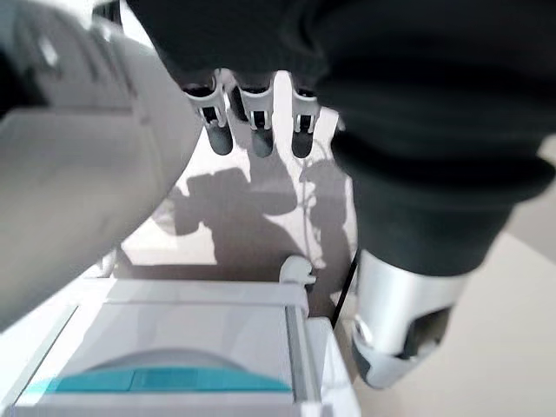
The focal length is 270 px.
(1) depth of point (346, 266) relative to point (279, 107), how much more
Solution: Depth difference is 0.169 meters.
(2) how far past point (321, 380) is point (248, 284), depth-wise
Solution: 0.212 meters more distance.
(3) Pick the nearer of point (47, 378) and point (353, 268).
Solution: Point (47, 378) is nearer the lens.
